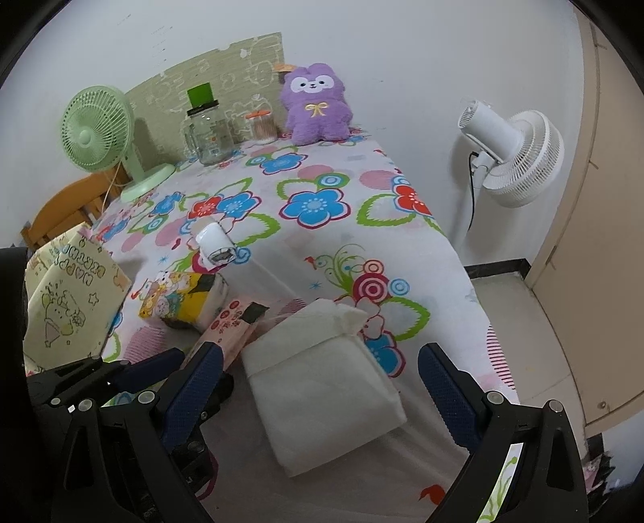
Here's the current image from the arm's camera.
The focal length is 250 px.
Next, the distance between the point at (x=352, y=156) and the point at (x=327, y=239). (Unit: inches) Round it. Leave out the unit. 9
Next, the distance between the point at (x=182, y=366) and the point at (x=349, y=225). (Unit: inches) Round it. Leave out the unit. 8
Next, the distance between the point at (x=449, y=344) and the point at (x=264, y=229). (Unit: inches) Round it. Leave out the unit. 8
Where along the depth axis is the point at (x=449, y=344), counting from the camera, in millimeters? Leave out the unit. 145
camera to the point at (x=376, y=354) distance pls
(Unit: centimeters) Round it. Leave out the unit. 15
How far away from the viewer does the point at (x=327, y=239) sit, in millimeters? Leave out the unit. 233
